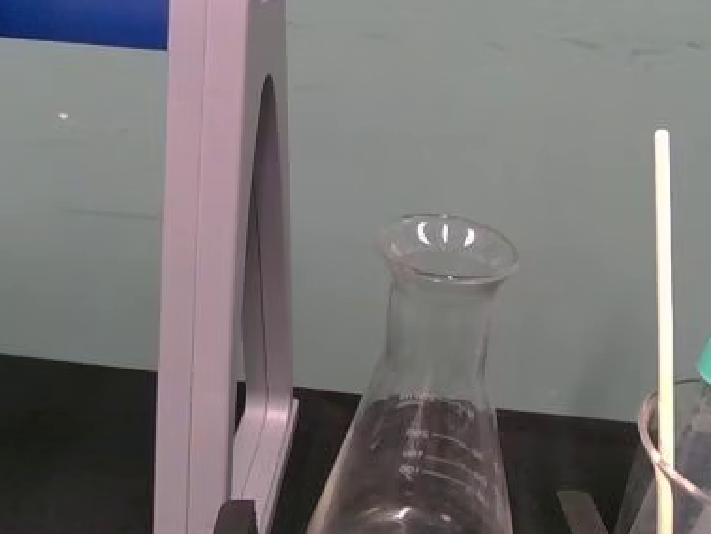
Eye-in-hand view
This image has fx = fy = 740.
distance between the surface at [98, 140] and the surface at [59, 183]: 0.060 metres.
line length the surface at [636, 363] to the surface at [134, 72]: 0.493 metres.
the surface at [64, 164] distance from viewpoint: 0.647 metres.
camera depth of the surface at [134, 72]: 0.600 metres.
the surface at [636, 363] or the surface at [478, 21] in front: The surface at [478, 21].
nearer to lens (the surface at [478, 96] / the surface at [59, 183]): The surface at [478, 96].
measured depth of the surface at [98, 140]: 0.633 metres.
